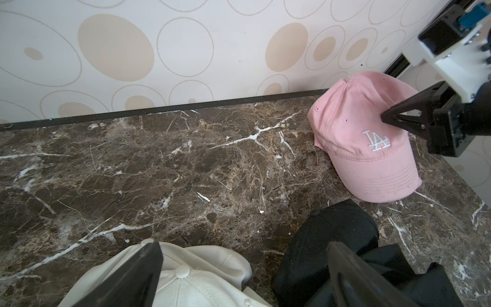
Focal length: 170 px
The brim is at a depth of 309 mm.
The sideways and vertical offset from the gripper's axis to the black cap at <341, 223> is 140 mm right and 106 mm down.
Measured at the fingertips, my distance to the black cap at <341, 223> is 209 mm.
